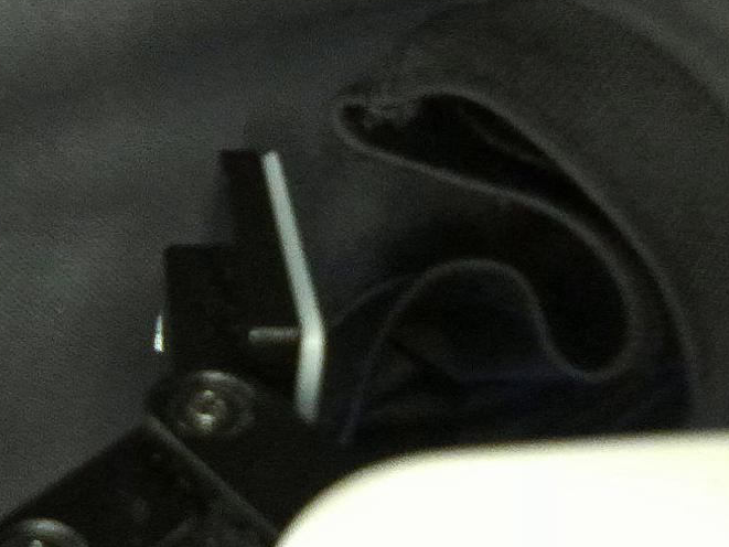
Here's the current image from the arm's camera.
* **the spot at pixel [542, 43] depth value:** 0.176 m.
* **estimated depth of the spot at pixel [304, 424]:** 0.104 m.
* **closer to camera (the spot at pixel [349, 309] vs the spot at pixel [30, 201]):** The spot at pixel [30, 201].
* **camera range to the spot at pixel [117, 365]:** 0.200 m.
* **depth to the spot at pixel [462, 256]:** 0.198 m.
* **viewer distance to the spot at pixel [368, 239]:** 0.197 m.
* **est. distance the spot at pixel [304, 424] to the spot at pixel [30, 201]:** 0.087 m.
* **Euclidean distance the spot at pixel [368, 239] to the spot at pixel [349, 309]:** 0.013 m.
